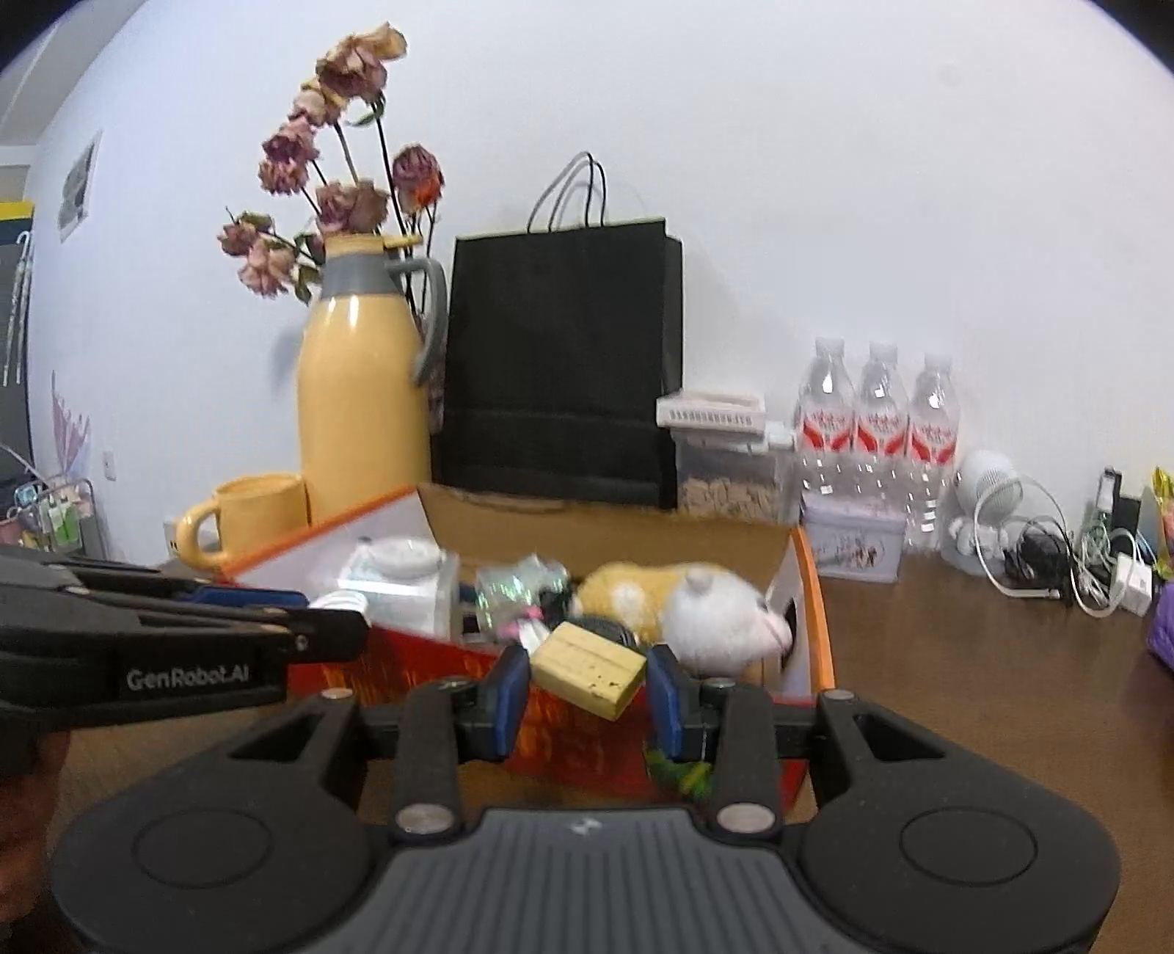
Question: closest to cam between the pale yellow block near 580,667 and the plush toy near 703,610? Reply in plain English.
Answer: Between the pale yellow block near 580,667 and the plush toy near 703,610, the lens is nearest to the pale yellow block.

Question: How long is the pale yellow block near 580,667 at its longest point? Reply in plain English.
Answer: The maximum extent of the pale yellow block near 580,667 is roughly 2.9 centimetres.

